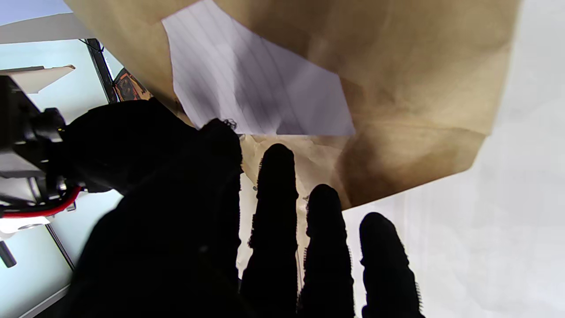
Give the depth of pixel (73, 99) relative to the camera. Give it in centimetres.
About 293.5 cm.
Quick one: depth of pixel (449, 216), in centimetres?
Depth: 43.4 cm.
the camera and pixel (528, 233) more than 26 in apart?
no
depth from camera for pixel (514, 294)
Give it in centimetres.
The depth is 39.8 cm.
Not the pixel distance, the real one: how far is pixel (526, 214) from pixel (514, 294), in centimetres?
~15.0 cm
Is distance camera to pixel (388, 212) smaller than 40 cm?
no
